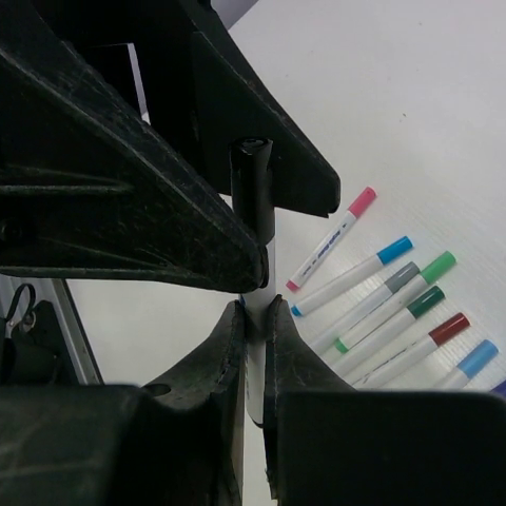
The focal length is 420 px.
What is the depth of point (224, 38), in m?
0.133
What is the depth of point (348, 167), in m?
0.417
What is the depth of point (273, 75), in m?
0.518
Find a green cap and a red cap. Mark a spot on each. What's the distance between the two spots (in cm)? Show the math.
Green cap: at (445, 260), depth ≈ 33.7 cm
Red cap: at (456, 324), depth ≈ 31.6 cm
Offset in the image plane ≈ 4.8 cm
Depth offset = 33.7 - 31.6 = 2.1 cm
Straight-line distance = sqrt(offset in the image plane^2 + depth offset^2) = sqrt(4.8^2 + 2.1^2) = 5.2 cm
